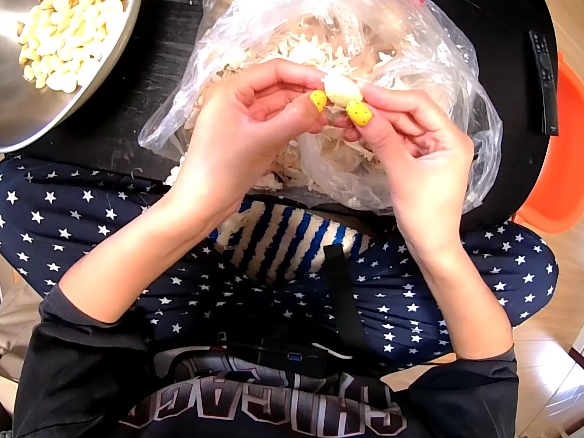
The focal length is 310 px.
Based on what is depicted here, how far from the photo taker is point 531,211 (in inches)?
18.93

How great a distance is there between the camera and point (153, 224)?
0.179 m

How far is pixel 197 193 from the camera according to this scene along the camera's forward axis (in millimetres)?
168

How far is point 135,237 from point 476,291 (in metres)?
0.262

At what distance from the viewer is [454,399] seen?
22.4 centimetres

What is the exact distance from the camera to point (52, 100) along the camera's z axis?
23.7cm

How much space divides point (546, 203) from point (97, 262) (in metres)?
0.787

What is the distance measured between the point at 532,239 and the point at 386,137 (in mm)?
290

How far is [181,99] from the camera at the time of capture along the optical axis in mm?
170

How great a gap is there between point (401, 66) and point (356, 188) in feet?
0.359

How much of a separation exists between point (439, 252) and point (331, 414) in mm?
160

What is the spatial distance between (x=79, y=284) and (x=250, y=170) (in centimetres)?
17.9

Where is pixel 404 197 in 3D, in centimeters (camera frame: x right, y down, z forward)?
(6.8, -1.4, 17.6)

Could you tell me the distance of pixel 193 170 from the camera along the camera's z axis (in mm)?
171

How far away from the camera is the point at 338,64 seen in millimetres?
225

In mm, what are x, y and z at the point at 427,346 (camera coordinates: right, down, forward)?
(179, 164, 346)

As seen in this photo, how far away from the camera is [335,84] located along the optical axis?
0.165m

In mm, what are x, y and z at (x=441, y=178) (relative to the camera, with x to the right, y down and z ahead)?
(91, -25, 169)
